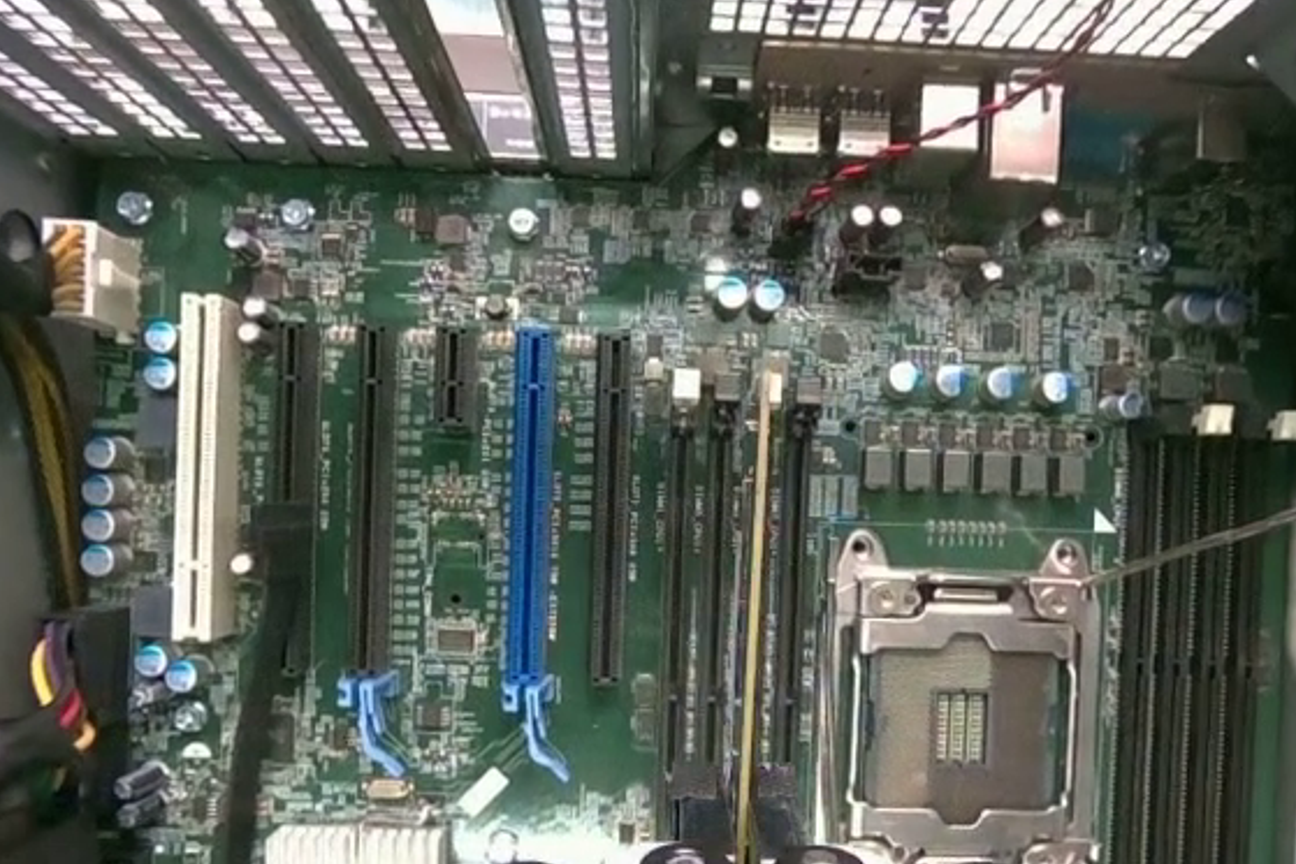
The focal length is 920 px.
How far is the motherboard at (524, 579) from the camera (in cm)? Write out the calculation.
Real size ≈ 31.9 cm
Edge pixels: (96, 589), (1281, 564)
Apparent size = sqrt((1281 - 96)^2 + (589 - 564)^2) = 1185 px
Depth = focal length * real size / apparent size = 920 * 31.9 / 1185 = 24.8 cm
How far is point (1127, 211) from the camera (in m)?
0.249
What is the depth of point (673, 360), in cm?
24.3
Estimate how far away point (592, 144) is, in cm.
22.1
